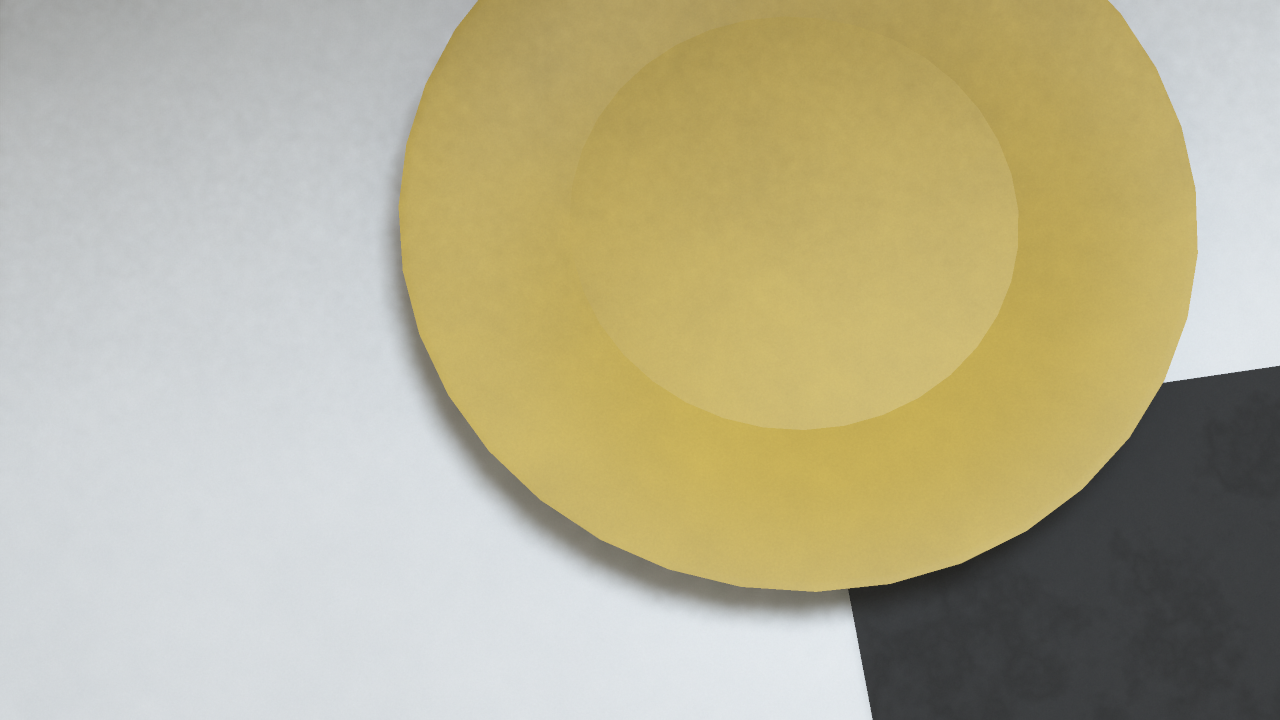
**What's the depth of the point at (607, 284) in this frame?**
561 millimeters.

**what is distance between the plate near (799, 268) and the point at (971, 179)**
64 millimeters.

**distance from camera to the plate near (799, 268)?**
561 millimeters.

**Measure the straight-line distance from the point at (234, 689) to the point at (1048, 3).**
338 millimeters.

